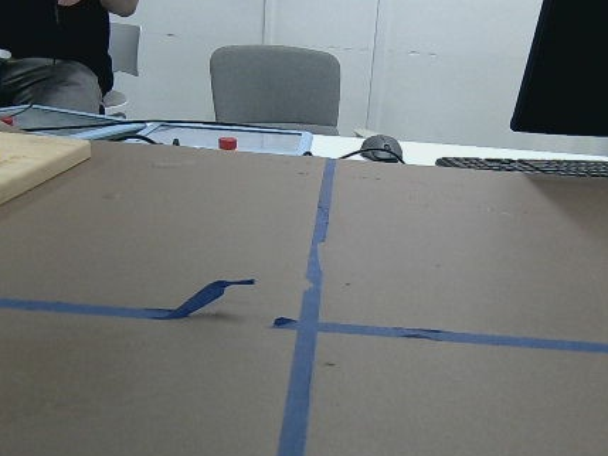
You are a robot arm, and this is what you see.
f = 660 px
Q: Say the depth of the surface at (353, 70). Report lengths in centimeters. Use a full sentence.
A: In camera coordinates, the surface at (353, 70) has a depth of 254 centimetres.
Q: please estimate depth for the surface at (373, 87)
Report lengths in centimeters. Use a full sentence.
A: By my estimate, the surface at (373, 87) is 256 centimetres from the camera.
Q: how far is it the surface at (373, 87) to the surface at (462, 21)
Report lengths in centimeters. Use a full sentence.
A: Measured point to point, the surface at (373, 87) and the surface at (462, 21) are 41 centimetres apart.
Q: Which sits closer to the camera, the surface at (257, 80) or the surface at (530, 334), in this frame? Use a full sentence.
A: Of the surface at (257, 80) and the surface at (530, 334), the camera is closer to the surface at (530, 334).
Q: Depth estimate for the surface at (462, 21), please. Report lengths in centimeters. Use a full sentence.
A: From where the picture was taken, the surface at (462, 21) is about 247 centimetres away.
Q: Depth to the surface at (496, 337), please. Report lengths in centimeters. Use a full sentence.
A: The range from the camera to the surface at (496, 337) is 34 centimetres.
